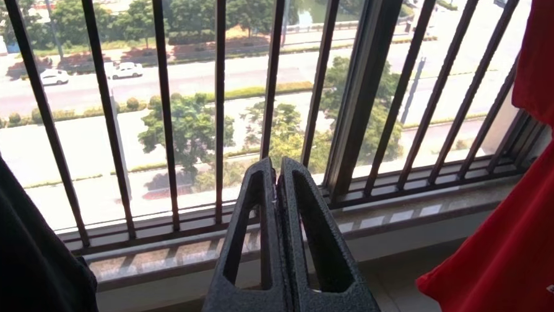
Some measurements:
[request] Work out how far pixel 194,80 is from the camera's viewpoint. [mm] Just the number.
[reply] 937
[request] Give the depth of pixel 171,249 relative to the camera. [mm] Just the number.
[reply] 1135
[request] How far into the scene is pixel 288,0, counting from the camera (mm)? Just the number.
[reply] 921
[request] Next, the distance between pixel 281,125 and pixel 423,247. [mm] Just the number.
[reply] 601
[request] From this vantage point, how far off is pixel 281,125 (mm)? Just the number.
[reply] 1094
